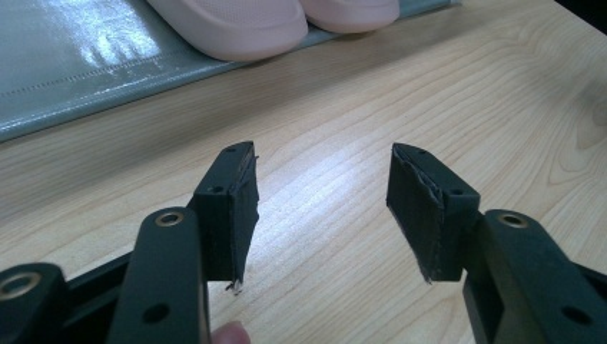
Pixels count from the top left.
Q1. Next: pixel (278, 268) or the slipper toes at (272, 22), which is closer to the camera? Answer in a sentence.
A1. Of pixel (278, 268) and the slipper toes at (272, 22), the lower depth value goes to pixel (278, 268).

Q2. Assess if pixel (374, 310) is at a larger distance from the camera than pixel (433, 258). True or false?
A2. True.

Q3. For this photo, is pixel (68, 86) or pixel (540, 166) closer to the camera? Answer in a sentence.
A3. Comparing pixel (68, 86) and pixel (540, 166), the smaller distance from the camera belongs to pixel (68, 86).

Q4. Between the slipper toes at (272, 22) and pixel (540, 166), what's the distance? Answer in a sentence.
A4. Measured in 3D, the distance from the slipper toes at (272, 22) to pixel (540, 166) is 23.5 cm.

